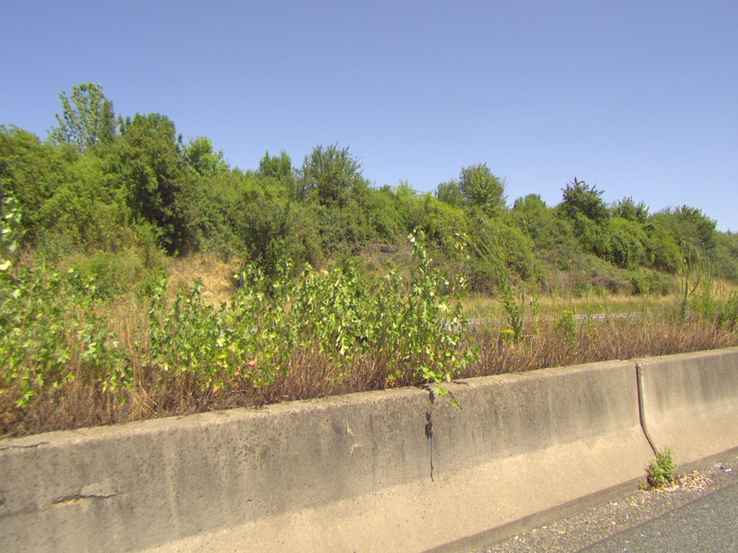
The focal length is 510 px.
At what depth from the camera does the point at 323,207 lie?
31.9 m

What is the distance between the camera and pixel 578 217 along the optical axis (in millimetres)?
47585

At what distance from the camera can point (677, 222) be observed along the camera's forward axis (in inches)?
2275

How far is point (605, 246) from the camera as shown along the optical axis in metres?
47.8

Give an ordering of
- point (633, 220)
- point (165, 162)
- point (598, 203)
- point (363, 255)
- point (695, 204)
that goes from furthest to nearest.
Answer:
point (695, 204) → point (633, 220) → point (598, 203) → point (363, 255) → point (165, 162)

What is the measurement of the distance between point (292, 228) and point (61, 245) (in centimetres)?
1528

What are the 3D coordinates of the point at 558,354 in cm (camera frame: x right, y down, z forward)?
(138, 55, 384)

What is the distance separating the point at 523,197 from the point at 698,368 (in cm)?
4440

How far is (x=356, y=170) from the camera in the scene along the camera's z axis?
36.2m

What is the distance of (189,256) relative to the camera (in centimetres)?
2626

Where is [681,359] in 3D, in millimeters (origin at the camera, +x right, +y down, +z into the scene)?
(2633, 677, 4529)

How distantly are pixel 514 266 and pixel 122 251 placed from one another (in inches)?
1053

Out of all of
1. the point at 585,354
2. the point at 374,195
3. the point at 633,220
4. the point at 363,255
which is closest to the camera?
the point at 585,354

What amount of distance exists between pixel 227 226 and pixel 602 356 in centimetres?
2649

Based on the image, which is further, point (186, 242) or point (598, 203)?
point (598, 203)

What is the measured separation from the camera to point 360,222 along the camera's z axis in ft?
110

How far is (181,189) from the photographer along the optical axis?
26.4 meters

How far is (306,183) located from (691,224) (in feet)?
157

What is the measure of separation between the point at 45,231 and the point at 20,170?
46.0ft

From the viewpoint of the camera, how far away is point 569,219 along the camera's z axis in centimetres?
4825

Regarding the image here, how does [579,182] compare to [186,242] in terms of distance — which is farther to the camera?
[579,182]

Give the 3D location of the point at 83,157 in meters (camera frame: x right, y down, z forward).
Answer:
(-14.75, -5.91, 25.26)

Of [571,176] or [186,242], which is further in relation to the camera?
[571,176]
